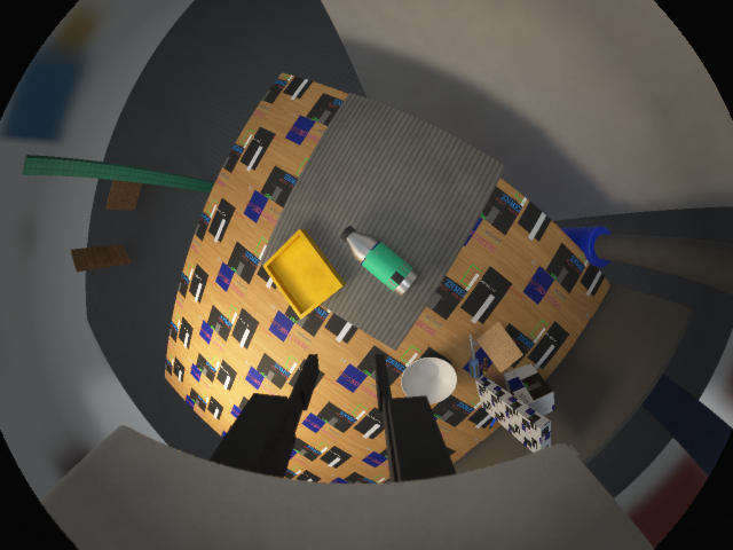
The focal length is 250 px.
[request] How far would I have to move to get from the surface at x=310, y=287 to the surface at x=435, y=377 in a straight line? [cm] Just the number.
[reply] 33.7
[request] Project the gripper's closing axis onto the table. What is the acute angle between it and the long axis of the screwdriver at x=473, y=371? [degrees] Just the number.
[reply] 77
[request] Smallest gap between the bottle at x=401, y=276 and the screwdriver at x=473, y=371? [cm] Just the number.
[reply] 16.3
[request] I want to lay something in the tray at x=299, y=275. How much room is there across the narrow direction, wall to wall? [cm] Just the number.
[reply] 10.8
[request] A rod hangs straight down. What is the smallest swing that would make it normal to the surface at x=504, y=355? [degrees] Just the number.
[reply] 16
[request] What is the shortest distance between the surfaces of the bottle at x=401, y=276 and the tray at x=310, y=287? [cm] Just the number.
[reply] 5.5
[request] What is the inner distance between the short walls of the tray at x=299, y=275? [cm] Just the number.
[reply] 13.1
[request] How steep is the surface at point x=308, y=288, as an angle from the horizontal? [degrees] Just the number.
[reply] 0
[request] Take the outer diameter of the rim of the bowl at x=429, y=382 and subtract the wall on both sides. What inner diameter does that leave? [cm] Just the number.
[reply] 11.2
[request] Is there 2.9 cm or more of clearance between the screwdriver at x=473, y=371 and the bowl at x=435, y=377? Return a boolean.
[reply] true
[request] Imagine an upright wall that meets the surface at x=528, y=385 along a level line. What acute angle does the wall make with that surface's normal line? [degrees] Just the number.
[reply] 90
